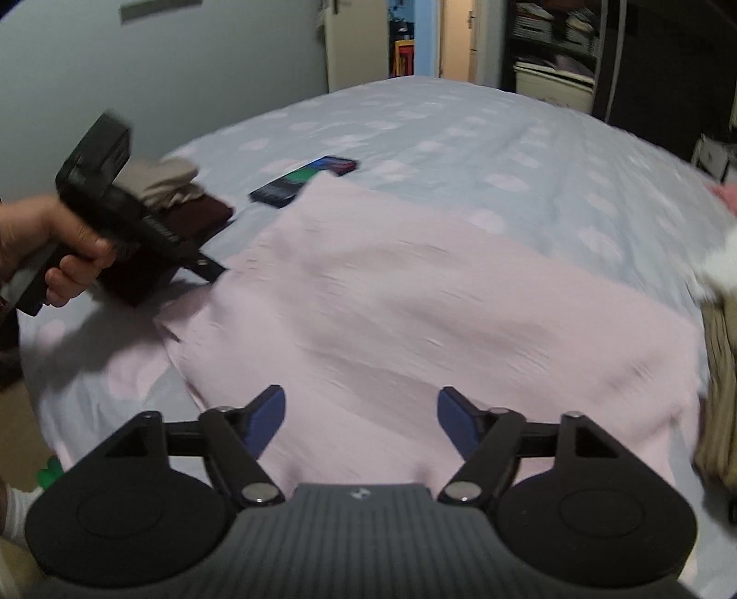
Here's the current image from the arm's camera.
estimated depth of the bed at (460, 138) (cm):
64.1
the bed at (460, 138) to the surface at (310, 294) straight line (cm):
56.7
more distant: the surface at (301, 392) or the surface at (500, 180):
surface at (500, 180)
